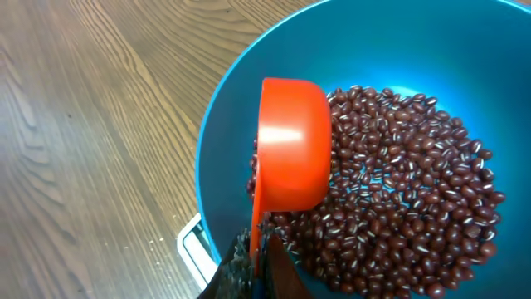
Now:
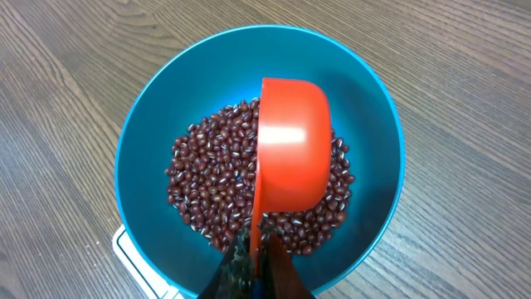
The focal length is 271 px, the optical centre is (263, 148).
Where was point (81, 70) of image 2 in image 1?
[153, 57]
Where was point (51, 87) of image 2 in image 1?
[123, 74]
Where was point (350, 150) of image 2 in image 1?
[494, 157]
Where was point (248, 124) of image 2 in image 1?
[348, 117]
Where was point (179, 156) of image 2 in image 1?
hidden
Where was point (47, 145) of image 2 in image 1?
[117, 133]
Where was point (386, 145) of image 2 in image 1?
out of view
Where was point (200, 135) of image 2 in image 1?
hidden
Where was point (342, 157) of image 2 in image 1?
[480, 166]
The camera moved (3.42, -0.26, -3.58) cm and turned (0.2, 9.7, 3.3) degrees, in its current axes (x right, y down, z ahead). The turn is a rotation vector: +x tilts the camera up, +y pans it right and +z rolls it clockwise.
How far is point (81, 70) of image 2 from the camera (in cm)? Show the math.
In image 1: (153, 57)
Lens distortion: small
Without the rotation = (153, 57) rotated by (-0.2, -9.7, -3.3) degrees = (89, 58)
Disparity in y = 58 - 70 = -12 px
Pixels from centre = 58 - 148 = -90 px
Depth = (focal length · move down - pixels from centre · move ahead) / disparity = (271 · (-0.26) - (-90) · (-3.58)) / (-12) = (-70.46 - 322.2) / (-12) = -392.66 / (-12) = 32.7 cm
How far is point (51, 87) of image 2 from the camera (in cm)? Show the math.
In image 1: (123, 74)
Lens distortion: small
Without the rotation = (123, 74) rotated by (-0.2, -9.7, -3.3) degrees = (54, 77)
Disparity in y = 77 - 87 = -10 px
Pixels from centre = 77 - 148 = -71 px
Depth = (focal length · move down - pixels from centre · move ahead) / disparity = (271 · (-0.26) - (-71) · (-3.58)) / (-10) = (-70.46 - 254.18) / (-10) = -324.64 / (-10) = 32.5 cm
